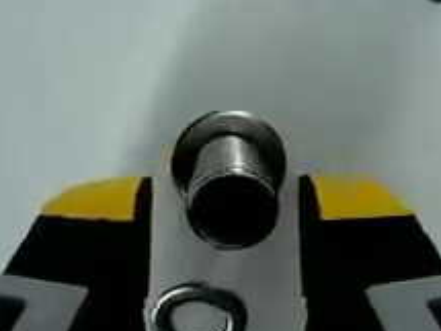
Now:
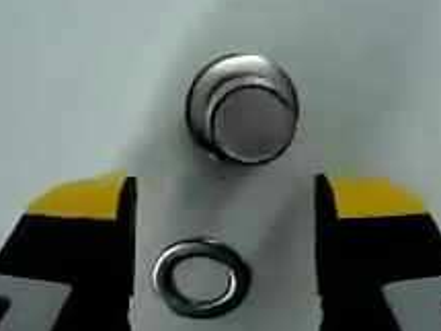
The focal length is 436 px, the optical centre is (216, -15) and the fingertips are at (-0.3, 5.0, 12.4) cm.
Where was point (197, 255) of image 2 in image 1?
[194, 299]
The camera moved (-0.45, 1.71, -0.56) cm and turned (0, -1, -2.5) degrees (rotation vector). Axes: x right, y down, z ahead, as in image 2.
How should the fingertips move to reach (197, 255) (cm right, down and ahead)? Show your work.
In image 1: (194, 299)
Lens distortion: too large to triangulate
Depth ≈ 13.9 cm
Right of the camera ≈ -0.7 cm
Down from the camera ≈ 10.0 cm
Offset = (right, down, depth) - fingertips = (-0.7, 10.0, 13.9) - (-0.3, 5.0, 12.4) = (-0.4, 5.0, 1.5) cm
Between the fingers? no
